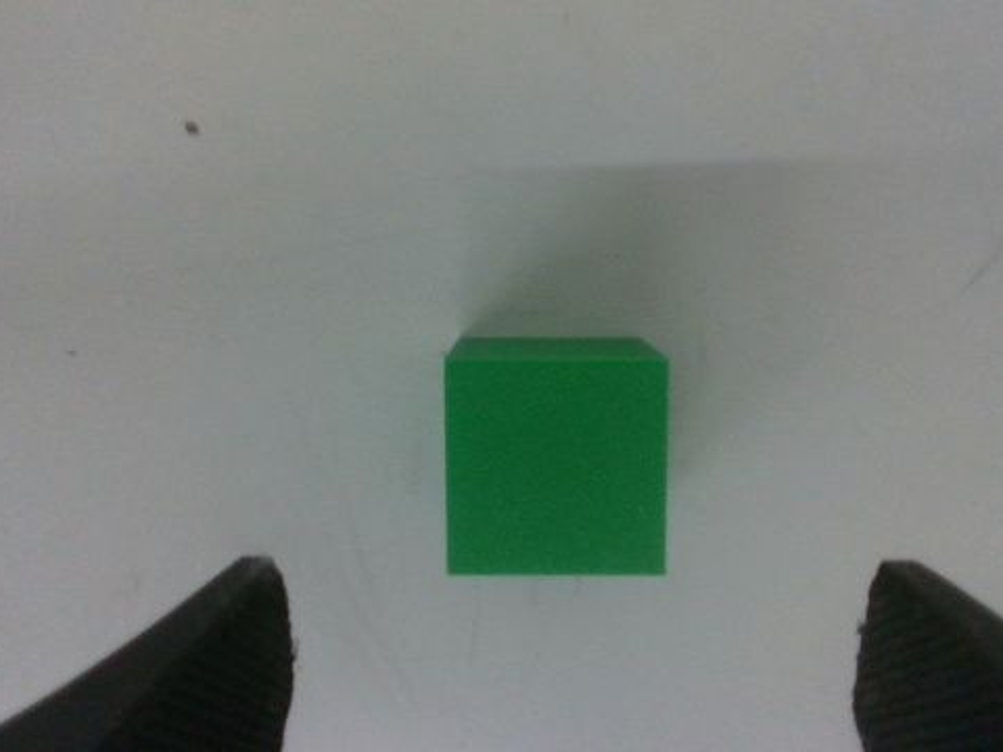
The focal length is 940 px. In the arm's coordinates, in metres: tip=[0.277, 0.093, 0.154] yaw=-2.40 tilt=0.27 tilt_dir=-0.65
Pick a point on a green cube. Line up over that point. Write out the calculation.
Green cube: at (554, 458)
Going straight down, the gripper lands at: (573, 488)
Offset right in the image ≈ -0.004 m
Offset up in the image ≈ 0.006 m
Image right, in the arm's axes = (cos(yaw), sin(yaw)) = (cos(-2.40), sin(-2.40)) = (-0.737, -0.675)
Image up, in the arm's axes = (-sin(yaw), cos(yaw)) = (0.675, -0.737)
Move = offset right × image right + offset up × image up = -0.004 × (-0.737, -0.675) + 0.006 × (0.675, -0.737) = (0.007, -0.002) m
Goal = tip + move = (0.277, 0.093) + (0.007, -0.002) = (0.284, 0.091) m
Distance to move = √(0.007² + (-0.002)²) = 0.007 m
Lined up already (within 0.02 m)? 0.007 < 0.02, so yes
